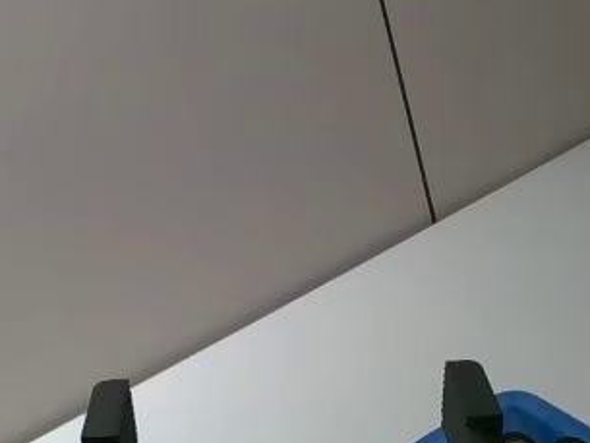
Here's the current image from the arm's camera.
From the camera's viewpoint, is point (x=115, y=24) closer in than point (x=349, y=213)? Return a boolean.
True
What is the distance between the camera and point (x=277, y=374)?
0.537m.
Report the point-to-point distance between point (x=105, y=202) and point (x=142, y=24).
0.125m.
What's the distance to point (x=105, y=202) from the camera position?
0.524m.
Compute the depth of point (x=142, y=24) in camera coordinates.
0.506m.
how far apart point (x=397, y=383) and point (x=349, y=213)
0.176m.
Distance between point (x=277, y=374) and point (x=115, y=24) please
0.263m.
